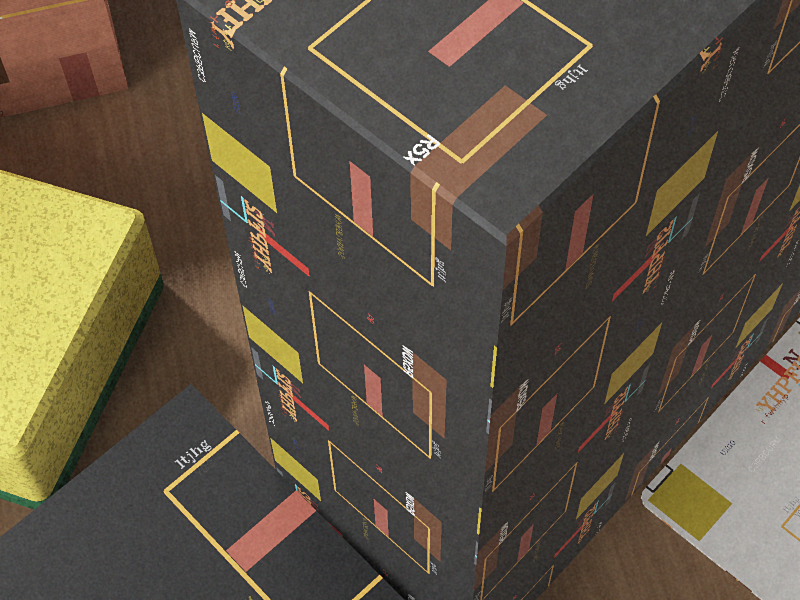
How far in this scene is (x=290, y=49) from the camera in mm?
198

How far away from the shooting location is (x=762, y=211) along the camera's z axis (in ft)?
0.928

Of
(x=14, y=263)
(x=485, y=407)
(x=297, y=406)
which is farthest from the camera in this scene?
(x=14, y=263)

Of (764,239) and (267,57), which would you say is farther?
(764,239)

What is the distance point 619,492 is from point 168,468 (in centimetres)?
10.7

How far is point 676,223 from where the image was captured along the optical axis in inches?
9.41

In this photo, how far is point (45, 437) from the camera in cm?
35.2

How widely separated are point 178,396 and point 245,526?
0.038 metres

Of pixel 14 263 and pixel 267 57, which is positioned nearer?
pixel 267 57

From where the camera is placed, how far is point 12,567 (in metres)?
0.335

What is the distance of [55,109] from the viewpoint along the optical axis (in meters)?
0.435

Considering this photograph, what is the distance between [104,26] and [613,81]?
24.9cm

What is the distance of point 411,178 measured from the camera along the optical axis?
0.621 ft

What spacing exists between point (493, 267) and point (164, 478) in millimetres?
176

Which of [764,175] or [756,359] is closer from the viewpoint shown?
[764,175]

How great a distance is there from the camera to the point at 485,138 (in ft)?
0.623

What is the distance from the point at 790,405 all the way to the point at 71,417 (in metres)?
0.183

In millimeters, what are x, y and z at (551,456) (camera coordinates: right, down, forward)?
(28, 29, 274)

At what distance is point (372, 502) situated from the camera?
305 mm

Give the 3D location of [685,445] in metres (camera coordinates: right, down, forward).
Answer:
(0.073, 0.037, 0.378)

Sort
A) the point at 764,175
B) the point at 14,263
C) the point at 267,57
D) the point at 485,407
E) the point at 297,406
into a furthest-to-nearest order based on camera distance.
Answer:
the point at 14,263 > the point at 297,406 > the point at 764,175 > the point at 485,407 > the point at 267,57

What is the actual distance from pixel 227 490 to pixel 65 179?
4.88 inches

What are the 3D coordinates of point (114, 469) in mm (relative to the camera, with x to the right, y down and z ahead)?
(-67, 40, 347)
